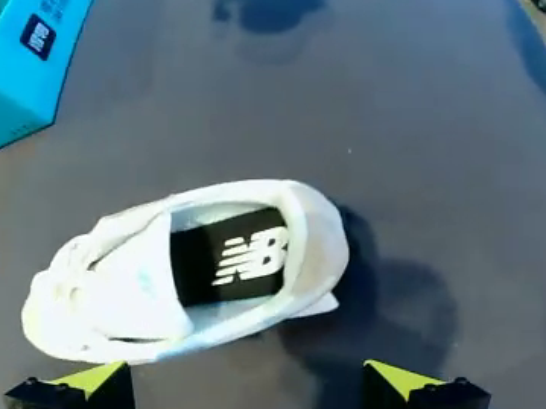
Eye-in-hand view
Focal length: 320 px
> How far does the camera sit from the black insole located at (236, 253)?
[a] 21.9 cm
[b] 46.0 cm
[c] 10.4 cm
a
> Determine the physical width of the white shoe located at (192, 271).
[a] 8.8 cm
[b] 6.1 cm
a
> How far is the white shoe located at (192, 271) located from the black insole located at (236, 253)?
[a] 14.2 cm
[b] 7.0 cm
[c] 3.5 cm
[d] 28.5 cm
c
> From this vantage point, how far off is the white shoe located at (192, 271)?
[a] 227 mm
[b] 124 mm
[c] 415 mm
a
